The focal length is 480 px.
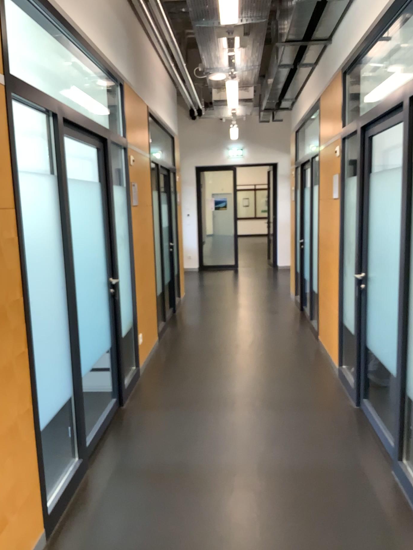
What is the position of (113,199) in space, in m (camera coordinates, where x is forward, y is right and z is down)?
(3.56, -0.69, -0.56)

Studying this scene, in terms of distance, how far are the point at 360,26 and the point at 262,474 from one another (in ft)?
9.69

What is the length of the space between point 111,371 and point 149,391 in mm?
484

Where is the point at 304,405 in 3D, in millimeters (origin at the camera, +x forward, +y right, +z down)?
(3692, 751, 999)

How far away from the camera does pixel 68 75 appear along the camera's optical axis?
437 cm

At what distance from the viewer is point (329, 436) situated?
320 centimetres

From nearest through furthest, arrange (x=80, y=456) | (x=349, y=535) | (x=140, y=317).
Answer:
(x=349, y=535)
(x=80, y=456)
(x=140, y=317)

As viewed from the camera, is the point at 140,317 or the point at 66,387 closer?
the point at 66,387

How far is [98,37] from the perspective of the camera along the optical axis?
11.0ft

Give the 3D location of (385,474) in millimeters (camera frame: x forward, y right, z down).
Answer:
(2755, 1020, 1140)

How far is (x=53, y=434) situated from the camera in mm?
2414

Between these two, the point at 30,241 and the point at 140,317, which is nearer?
the point at 30,241

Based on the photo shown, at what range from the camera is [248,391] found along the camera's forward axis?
399cm

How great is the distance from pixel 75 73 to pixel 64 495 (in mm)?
3586

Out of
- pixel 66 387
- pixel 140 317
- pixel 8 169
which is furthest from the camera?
pixel 140 317

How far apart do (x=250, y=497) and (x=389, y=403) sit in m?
1.28

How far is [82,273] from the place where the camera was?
3.86 m

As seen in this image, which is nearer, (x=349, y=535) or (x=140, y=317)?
(x=349, y=535)

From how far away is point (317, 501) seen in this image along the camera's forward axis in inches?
99.1

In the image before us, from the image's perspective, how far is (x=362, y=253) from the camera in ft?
12.3

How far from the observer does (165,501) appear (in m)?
2.55

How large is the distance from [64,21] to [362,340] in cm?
299

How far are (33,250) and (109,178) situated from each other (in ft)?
4.48
